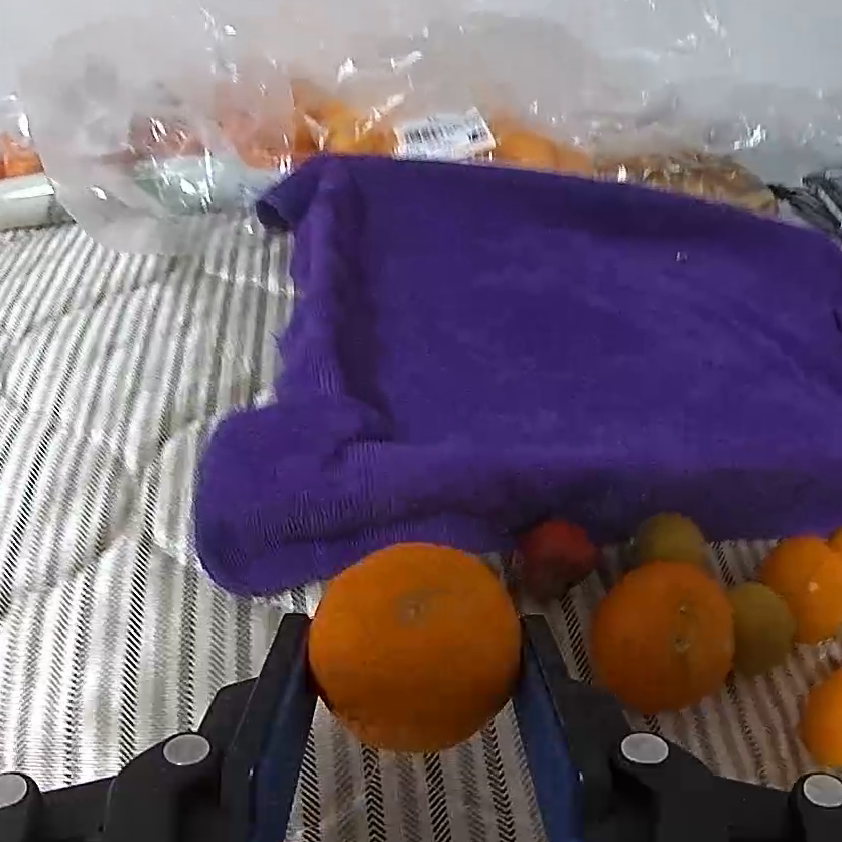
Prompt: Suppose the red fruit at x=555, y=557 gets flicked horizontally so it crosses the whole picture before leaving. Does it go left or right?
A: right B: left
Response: B

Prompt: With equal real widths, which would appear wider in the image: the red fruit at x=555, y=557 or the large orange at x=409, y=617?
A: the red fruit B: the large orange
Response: B

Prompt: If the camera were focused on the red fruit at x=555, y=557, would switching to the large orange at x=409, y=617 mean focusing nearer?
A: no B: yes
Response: B

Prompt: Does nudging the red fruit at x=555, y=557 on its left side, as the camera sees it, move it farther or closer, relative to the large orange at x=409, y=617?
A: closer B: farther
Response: B

